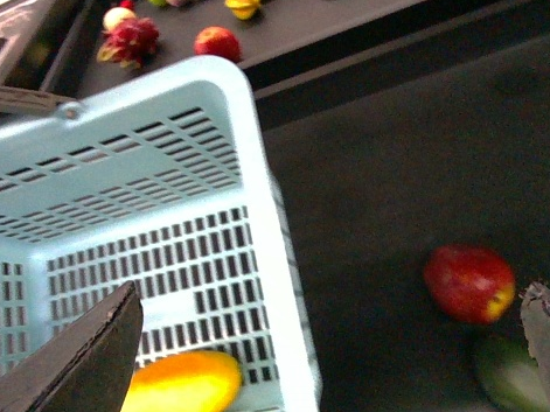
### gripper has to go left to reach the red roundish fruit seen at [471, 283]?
Nope

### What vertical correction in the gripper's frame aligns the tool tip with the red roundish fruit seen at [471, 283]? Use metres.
0.240m down

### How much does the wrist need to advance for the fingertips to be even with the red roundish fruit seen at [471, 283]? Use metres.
About 0.270m

